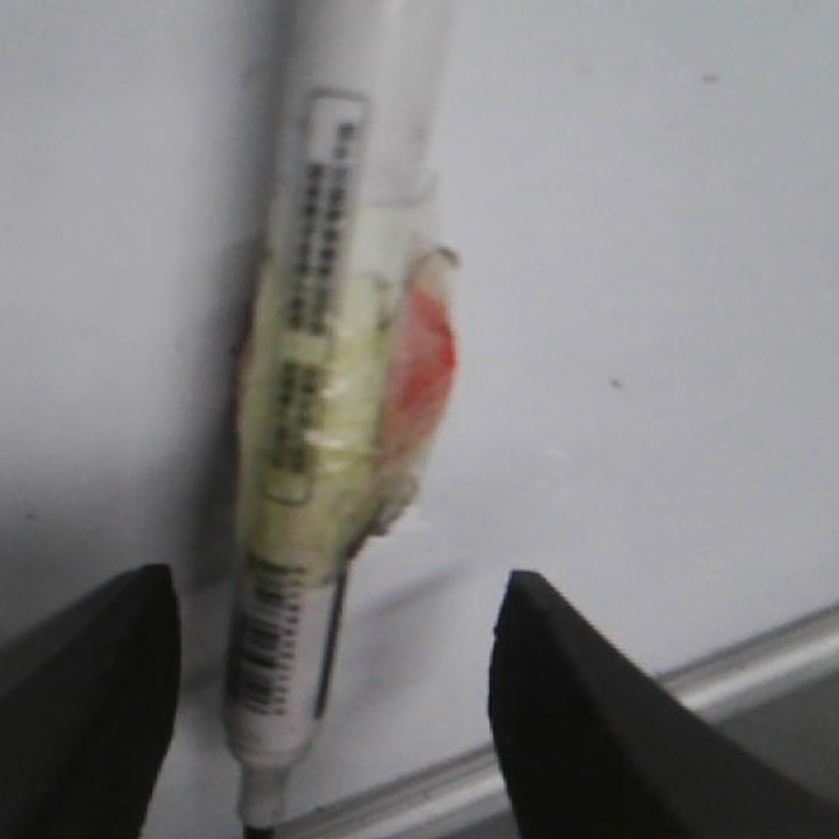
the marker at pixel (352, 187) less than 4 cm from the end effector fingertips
no
